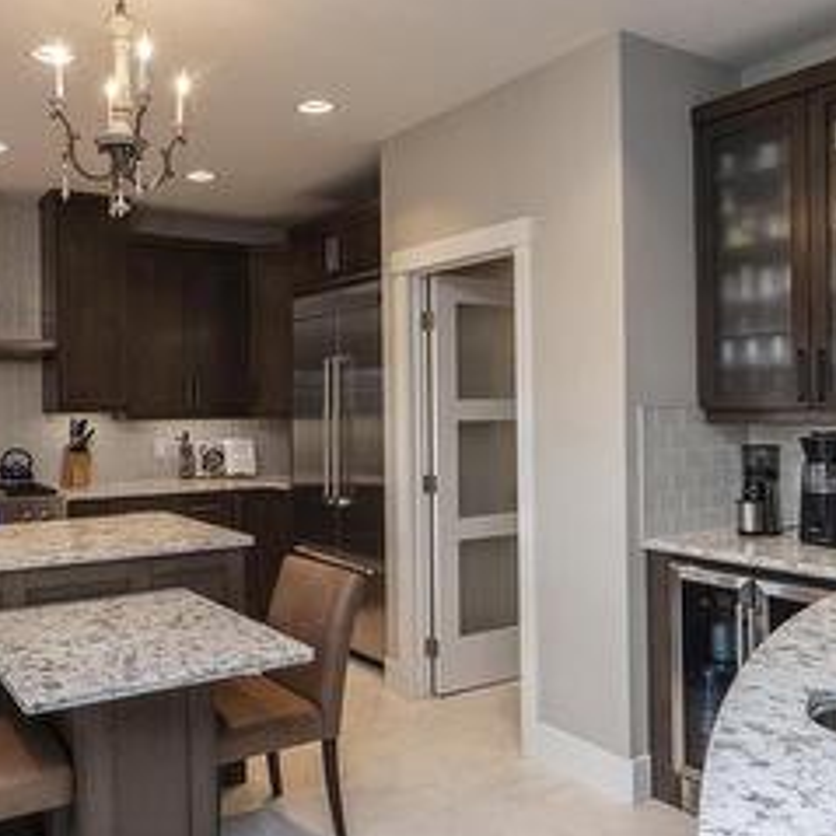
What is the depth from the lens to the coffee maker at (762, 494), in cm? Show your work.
Edge pixels: (759, 442), (759, 535)
True size across the line of sight ~ 33.4 cm
Apparent size = 535 - 442 = 93 px
Focal length ~ 860 px
Depth = focal length * true size / apparent size = 860 * 33.4 / 93 = 308.9 cm
